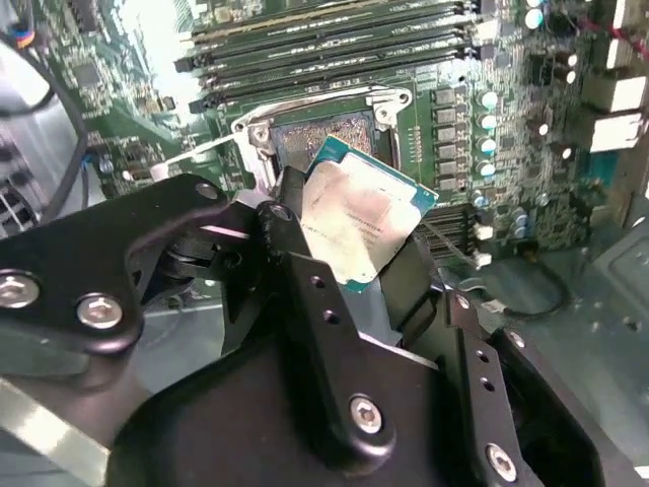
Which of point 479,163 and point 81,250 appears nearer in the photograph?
point 81,250

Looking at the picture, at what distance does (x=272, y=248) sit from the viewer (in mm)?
98

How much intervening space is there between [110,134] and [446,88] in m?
0.195

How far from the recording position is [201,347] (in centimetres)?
25.9

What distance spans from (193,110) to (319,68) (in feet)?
0.247

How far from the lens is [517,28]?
0.669ft

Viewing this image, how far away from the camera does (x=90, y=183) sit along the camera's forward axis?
26.7 cm

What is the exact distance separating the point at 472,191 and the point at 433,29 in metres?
0.098

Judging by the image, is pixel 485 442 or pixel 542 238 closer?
pixel 485 442

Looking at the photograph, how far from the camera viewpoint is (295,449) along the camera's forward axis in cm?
6.1

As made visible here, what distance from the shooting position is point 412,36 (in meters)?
0.205

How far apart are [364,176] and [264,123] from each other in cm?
10.8

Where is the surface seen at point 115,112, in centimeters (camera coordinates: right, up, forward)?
(-11.9, 7.4, 22.9)

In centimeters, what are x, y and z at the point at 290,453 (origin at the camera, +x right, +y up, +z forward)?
(-0.5, -3.2, 6.1)

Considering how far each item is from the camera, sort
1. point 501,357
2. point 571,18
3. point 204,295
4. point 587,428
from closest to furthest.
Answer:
point 587,428 → point 501,357 → point 571,18 → point 204,295

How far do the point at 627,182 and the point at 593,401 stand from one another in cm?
12.2

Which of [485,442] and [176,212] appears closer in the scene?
[485,442]

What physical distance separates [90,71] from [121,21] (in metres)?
0.033

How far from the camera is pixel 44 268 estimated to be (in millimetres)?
65

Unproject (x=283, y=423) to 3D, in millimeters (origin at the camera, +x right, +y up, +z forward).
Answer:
(-6, -29, 64)

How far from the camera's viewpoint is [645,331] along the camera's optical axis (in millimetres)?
185

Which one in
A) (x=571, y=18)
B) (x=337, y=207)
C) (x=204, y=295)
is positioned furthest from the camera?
(x=204, y=295)

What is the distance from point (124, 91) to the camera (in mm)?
223
